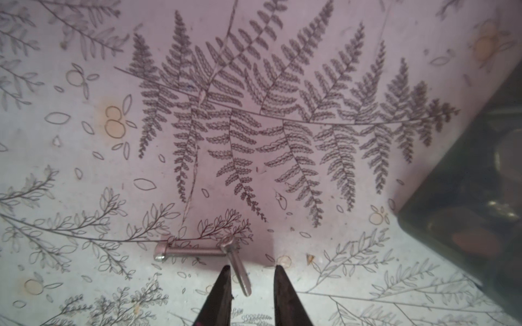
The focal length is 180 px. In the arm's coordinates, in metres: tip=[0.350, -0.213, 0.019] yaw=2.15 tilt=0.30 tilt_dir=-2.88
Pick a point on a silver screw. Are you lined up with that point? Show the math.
Silver screw: pixel (229, 241)
Going straight down, the gripper lands at: (254, 263)
Offset right in the picture: about -0.013 m
Offset up in the picture: about 0.013 m
Picture right, in the arm's axes = (cos(yaw), sin(yaw)) = (cos(2.15), sin(2.15)) = (-0.547, 0.837)
Picture up, in the arm's axes = (-sin(yaw), cos(yaw)) = (-0.837, -0.547)
Move = offset right * picture right + offset up * picture up = -0.013 * (-0.547, 0.837) + 0.013 * (-0.837, -0.547) = (-0.004, -0.018) m
New position = tip + move = (0.350, -0.213) + (-0.004, -0.018) = (0.346, -0.231) m
Length of the move = sqrt((-0.004)^2 + (-0.018)^2) = 0.018 m
Lined up (within 0.02 m)? 0.018 < 0.02, so yes
